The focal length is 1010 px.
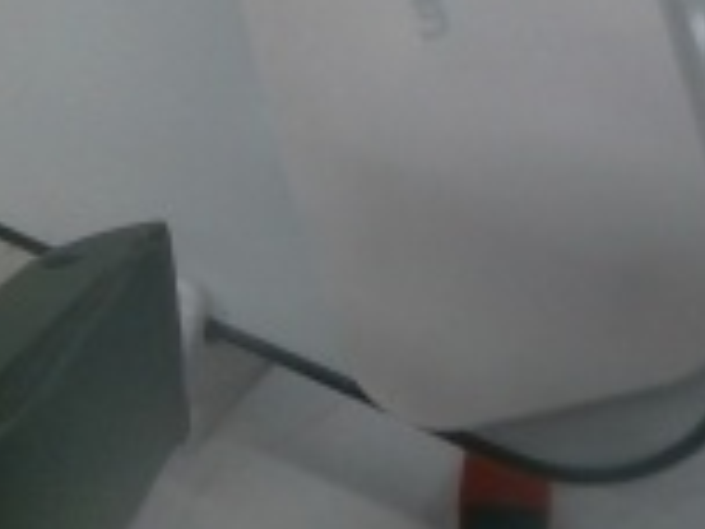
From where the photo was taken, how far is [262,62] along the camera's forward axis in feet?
0.60

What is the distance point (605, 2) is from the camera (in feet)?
0.50

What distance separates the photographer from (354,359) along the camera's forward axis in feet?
0.58

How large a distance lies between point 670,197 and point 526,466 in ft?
0.17

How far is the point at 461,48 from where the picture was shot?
0.17 metres

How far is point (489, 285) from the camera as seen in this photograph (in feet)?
0.54

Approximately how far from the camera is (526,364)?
0.16m

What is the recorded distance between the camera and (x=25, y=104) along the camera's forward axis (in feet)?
0.69

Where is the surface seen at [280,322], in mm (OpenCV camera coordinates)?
(-12, 10, 184)

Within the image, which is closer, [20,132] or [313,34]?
[313,34]

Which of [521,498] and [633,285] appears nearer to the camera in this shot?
[633,285]

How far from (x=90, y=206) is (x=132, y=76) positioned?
1.03 inches

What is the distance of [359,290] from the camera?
17.7 cm

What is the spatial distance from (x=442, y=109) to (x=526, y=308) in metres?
0.04

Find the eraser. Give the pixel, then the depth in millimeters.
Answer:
[475, 39], 164 millimeters

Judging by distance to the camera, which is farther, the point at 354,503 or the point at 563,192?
the point at 354,503

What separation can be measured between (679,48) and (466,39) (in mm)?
36

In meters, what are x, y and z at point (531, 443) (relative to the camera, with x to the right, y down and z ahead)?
(0.030, 0.029, 0.165)
